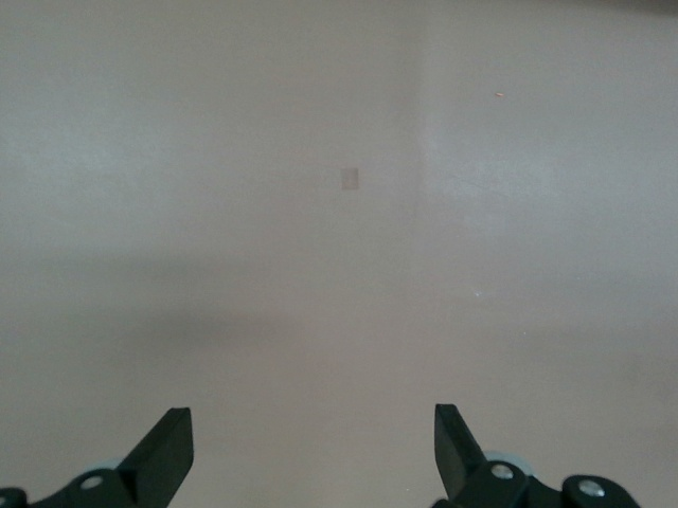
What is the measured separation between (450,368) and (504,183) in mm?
276

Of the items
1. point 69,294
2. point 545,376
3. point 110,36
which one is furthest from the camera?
point 545,376

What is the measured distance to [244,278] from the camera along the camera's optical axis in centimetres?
57.3

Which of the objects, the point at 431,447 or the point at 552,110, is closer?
the point at 552,110

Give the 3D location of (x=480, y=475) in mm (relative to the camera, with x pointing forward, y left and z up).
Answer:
(106, -36, -56)

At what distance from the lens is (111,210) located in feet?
1.818

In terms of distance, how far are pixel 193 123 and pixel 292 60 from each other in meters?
0.156

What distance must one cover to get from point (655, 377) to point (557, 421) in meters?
0.160

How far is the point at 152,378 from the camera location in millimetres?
587

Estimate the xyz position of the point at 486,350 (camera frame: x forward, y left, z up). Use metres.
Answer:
(0.600, -0.212, -0.135)

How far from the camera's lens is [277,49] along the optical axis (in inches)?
21.05

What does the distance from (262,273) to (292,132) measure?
7.73 inches

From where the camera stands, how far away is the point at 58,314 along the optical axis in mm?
570

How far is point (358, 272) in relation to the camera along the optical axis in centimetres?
57.8

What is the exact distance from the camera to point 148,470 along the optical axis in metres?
0.116

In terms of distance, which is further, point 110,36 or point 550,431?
point 550,431

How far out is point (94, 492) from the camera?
0.099 metres

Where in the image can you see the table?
(339, 212)
